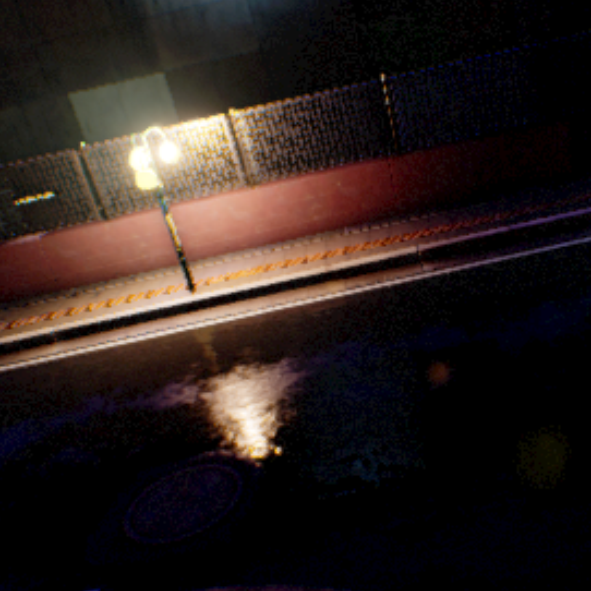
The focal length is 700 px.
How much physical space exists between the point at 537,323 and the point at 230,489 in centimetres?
374

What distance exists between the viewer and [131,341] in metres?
10.2

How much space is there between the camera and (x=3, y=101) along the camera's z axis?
74.8 feet

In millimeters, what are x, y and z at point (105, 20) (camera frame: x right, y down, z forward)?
(-5391, -8068, 21773)

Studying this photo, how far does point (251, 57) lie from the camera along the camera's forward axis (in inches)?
859

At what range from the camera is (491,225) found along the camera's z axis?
33.7 feet

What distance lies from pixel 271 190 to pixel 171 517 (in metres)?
6.99

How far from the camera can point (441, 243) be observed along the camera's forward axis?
33.1ft

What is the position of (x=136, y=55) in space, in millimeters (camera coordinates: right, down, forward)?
(-4594, -7188, 22060)

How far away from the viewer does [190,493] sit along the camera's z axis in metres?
6.18

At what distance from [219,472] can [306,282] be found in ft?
14.5

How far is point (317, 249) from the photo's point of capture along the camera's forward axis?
11375 millimetres

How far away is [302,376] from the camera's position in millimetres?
7742

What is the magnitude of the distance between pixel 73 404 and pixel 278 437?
125 inches

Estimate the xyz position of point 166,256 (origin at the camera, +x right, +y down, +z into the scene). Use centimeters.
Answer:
(-212, -66, 1240)

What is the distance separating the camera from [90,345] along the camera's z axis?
10460mm

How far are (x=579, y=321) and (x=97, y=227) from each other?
8.24 meters
